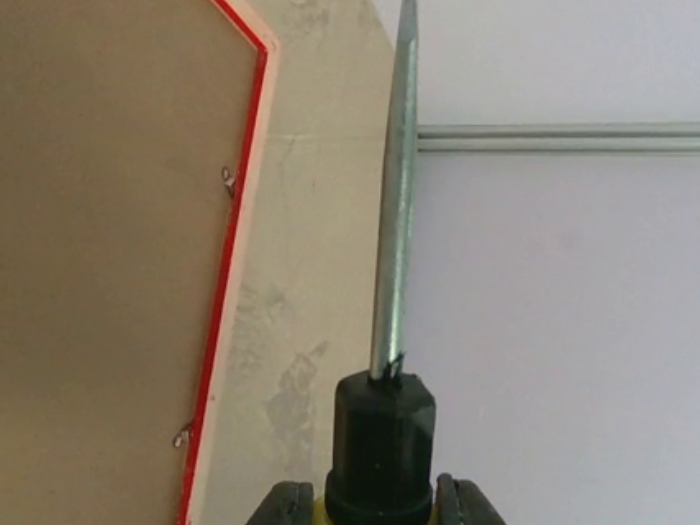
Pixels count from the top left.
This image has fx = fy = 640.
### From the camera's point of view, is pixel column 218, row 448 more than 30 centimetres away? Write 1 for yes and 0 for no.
1

